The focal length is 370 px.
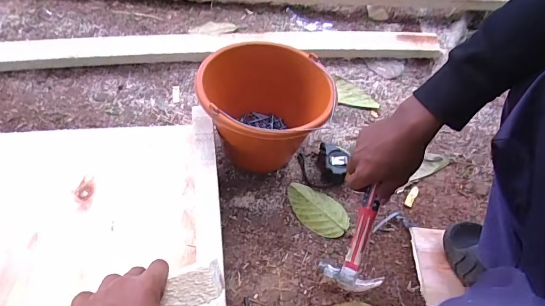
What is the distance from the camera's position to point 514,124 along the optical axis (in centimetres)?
37.6

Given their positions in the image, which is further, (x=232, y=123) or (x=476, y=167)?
(x=476, y=167)

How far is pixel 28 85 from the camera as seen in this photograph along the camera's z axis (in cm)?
88.2

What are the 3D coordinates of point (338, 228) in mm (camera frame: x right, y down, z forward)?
(121, 139, 683)

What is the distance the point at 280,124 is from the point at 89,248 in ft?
1.452

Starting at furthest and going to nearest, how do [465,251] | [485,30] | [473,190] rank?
[473,190] > [465,251] > [485,30]

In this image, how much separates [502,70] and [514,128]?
63mm

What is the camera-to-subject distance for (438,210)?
0.736 meters

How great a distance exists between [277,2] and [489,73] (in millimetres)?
898

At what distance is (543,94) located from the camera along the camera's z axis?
36.7 centimetres

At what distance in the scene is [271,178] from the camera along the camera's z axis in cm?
75.5

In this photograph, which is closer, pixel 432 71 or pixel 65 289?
pixel 65 289

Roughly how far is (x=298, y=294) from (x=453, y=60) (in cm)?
41.9

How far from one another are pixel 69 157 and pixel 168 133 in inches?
7.21

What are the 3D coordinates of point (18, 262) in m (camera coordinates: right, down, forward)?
(-0.394, 0.169, 0.577)

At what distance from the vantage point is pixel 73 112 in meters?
0.847

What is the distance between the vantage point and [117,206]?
64.4 centimetres

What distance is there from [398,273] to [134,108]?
0.658 metres

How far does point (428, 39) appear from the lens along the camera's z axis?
3.464 ft

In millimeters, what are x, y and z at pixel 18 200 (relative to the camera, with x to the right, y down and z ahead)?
(-425, 80, 625)

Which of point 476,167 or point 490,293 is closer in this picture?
point 490,293

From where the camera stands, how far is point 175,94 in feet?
2.926

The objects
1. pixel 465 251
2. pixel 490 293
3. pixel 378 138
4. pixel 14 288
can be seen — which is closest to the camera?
pixel 490 293
